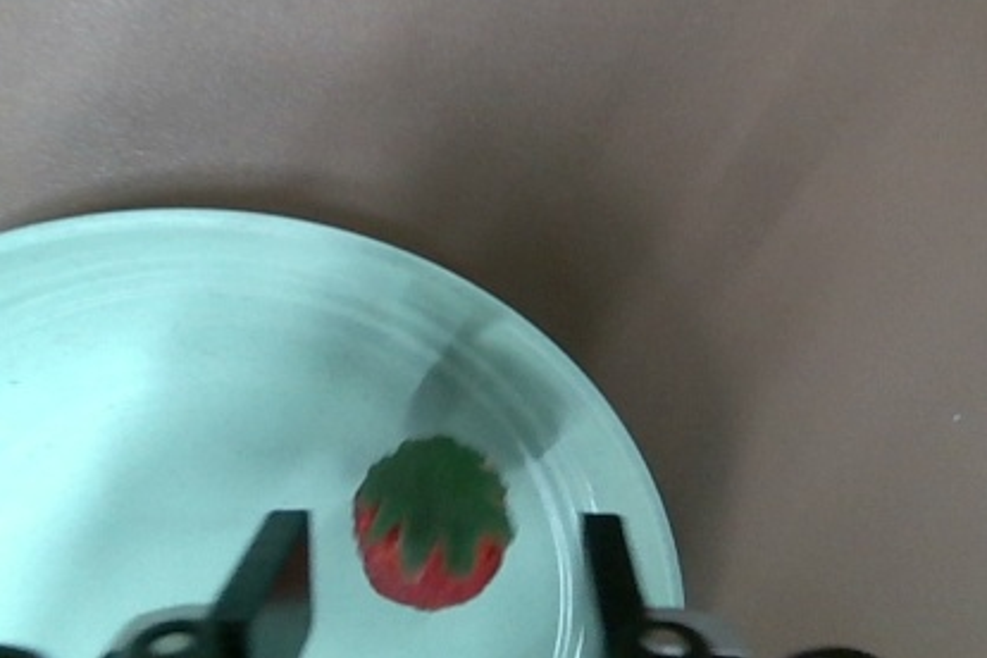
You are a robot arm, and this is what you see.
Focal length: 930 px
Input: Say the depth of the plate. Give it in centimetres. Just the number.
Output: 18.3
Input: Can I get the width of the strawberry at x=432, y=518 in centimetres? Just the number.
Output: 2.7
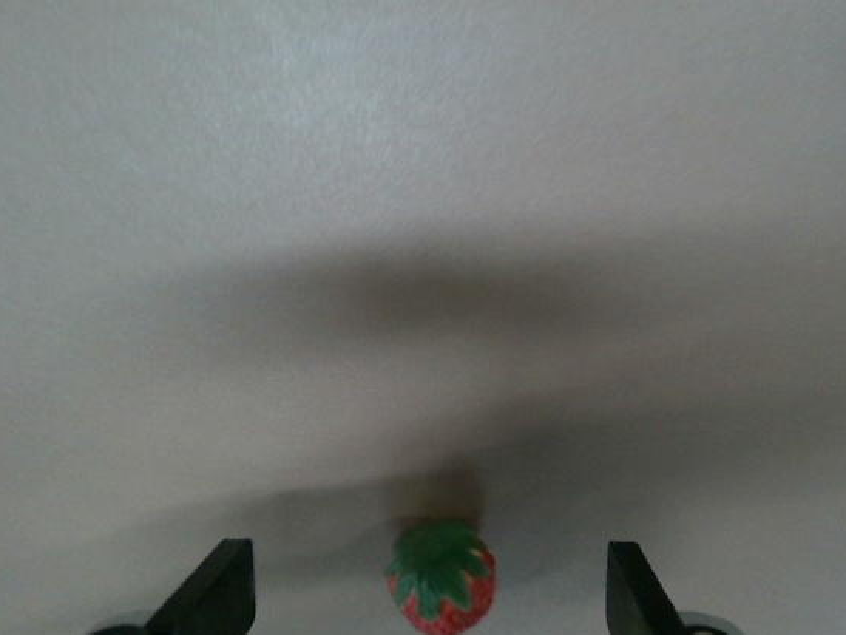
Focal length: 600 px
Input: Say the depth of the strawberry. Give it in centimetres. Just the number.
Output: 16.2
